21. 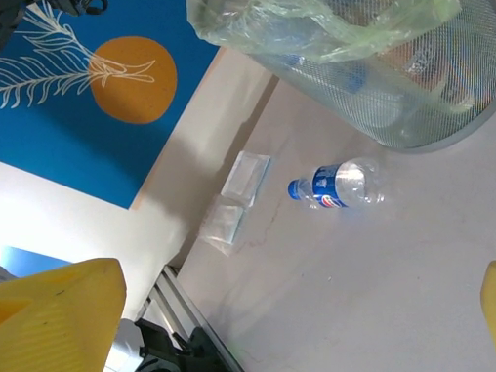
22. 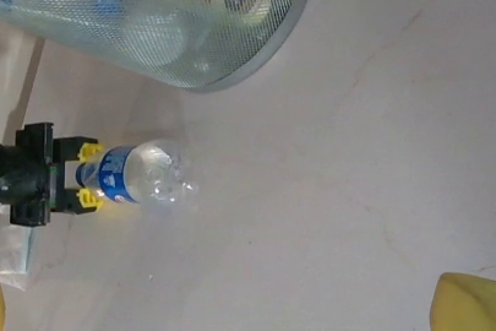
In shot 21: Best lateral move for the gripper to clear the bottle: left.
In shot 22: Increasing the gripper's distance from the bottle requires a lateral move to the right.
